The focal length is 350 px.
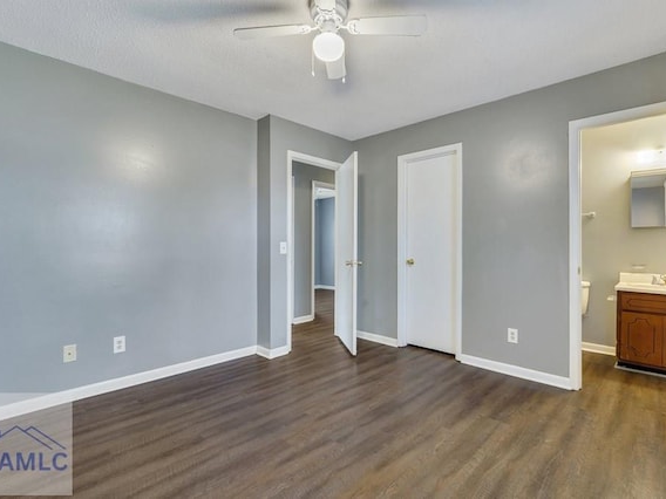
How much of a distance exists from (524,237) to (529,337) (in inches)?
33.7

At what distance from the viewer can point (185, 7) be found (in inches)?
77.4

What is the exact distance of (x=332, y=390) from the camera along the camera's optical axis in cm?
275

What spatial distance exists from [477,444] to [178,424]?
182 centimetres

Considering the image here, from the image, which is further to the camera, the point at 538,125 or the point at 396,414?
the point at 538,125

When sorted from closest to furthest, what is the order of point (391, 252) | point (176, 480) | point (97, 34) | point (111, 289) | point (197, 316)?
point (176, 480) < point (97, 34) < point (111, 289) < point (197, 316) < point (391, 252)

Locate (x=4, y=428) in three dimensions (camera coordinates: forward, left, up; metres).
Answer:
(2.24, 2.03, -1.11)

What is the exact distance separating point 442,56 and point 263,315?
2776 mm

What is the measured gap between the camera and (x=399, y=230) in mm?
3923

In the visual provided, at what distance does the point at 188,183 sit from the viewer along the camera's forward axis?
10.6ft

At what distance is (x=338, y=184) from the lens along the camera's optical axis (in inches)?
169

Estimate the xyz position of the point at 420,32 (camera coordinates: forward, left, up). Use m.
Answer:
(1.82, -0.45, 1.13)

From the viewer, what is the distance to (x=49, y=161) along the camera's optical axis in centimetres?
252

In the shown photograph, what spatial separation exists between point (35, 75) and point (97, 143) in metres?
0.53

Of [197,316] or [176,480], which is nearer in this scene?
[176,480]

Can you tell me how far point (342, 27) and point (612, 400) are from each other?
3.10 m

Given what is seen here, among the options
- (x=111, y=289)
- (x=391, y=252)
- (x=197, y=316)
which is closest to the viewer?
(x=111, y=289)

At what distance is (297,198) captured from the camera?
5.29 m

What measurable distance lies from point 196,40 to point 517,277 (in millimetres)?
3026

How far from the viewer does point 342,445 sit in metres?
2.00

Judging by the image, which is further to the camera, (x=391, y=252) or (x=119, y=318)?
(x=391, y=252)

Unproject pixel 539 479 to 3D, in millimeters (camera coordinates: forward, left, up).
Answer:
(1693, -1005, -1118)

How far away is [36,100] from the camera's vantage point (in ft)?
8.12
